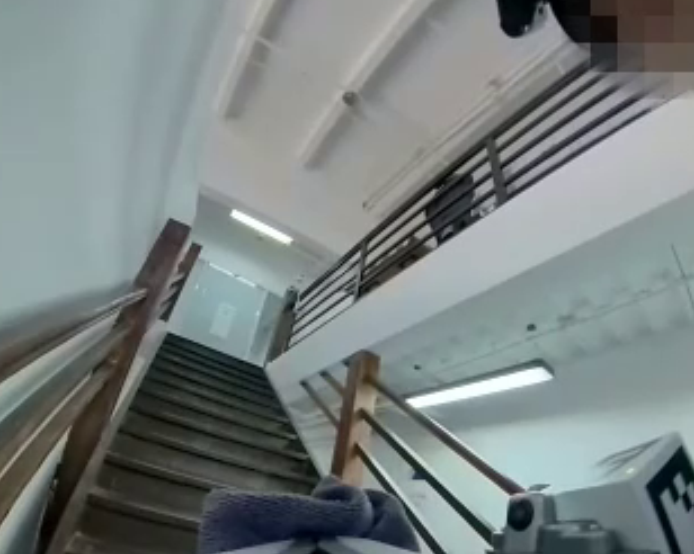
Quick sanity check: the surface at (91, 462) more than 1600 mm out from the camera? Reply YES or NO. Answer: NO
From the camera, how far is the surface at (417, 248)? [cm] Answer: about 246.1 cm
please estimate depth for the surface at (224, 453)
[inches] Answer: about 60.5 in
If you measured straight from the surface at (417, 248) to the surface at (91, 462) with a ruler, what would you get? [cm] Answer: about 227.3 cm
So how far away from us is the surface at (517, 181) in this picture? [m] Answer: about 1.931 m
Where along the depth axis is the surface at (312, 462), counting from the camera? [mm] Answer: about 1853 mm
